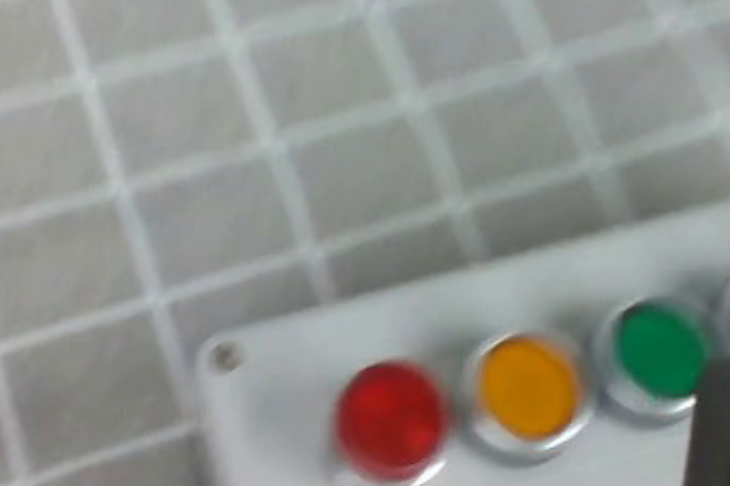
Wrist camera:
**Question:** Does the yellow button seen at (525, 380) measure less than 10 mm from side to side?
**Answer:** No

